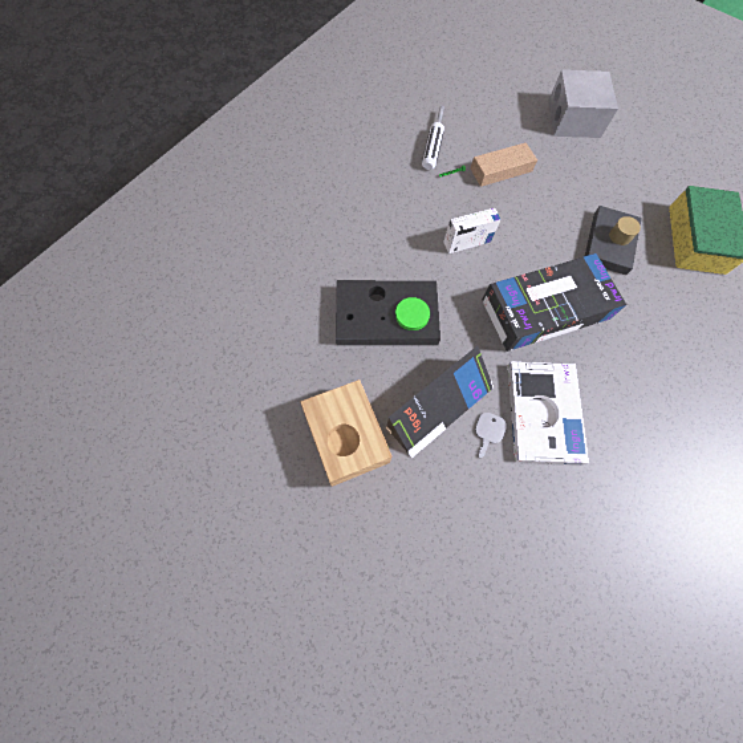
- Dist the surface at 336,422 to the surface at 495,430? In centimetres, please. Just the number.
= 15
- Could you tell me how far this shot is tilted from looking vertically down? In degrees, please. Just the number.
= 21
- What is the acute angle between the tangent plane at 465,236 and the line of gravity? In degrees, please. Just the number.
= 0
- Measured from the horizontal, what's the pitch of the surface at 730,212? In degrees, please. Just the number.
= 0
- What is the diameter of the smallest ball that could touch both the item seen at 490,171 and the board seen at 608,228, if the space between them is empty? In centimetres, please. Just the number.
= 9
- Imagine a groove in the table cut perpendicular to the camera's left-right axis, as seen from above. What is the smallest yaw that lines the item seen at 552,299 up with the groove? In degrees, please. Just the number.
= 67
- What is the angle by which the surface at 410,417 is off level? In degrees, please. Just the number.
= 47
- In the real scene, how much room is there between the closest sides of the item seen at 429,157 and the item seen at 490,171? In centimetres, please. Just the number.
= 4
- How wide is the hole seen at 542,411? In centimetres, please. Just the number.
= 3
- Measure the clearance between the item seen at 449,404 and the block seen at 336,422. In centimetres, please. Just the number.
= 1
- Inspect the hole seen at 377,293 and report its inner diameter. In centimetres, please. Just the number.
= 2
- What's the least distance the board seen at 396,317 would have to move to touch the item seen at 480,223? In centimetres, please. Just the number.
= 5
